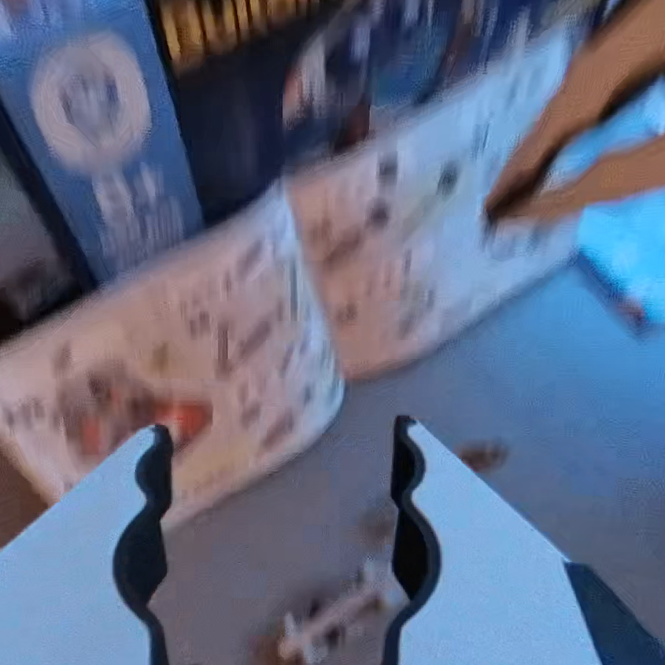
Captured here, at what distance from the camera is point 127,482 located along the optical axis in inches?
4.16

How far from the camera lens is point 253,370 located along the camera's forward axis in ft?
1.096

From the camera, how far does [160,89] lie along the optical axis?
266 mm

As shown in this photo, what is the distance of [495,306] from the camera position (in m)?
0.433

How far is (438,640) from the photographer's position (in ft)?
0.242

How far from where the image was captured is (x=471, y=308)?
1.367 ft

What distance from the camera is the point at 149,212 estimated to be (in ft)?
0.972

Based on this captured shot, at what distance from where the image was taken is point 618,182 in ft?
0.824
